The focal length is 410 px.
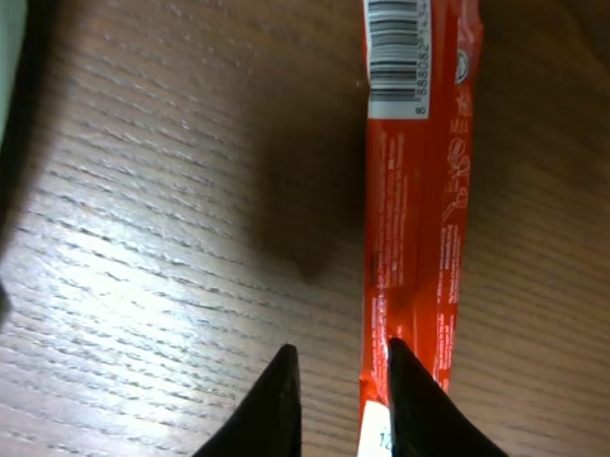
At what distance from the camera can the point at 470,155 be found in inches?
4.11

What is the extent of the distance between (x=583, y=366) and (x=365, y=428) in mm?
83

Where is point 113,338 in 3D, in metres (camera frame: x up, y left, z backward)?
(-0.030, 0.052, -0.116)

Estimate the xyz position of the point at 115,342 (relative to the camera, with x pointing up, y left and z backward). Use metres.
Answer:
(-0.031, 0.052, -0.116)

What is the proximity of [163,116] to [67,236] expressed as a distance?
39 millimetres

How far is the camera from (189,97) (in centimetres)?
10.1

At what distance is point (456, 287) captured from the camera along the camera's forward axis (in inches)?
4.46

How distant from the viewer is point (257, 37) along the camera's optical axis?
98mm

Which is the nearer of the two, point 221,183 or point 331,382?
point 221,183

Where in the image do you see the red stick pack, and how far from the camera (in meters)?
(420,191), 0.101 meters

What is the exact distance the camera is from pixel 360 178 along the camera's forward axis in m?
0.111

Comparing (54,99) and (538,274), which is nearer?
(54,99)

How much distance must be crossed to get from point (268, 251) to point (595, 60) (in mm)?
105

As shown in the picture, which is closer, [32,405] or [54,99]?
[54,99]

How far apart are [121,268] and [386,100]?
0.261ft

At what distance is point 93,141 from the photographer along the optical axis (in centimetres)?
10.2

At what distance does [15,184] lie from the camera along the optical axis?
0.335 ft

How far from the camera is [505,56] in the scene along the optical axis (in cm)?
10.5
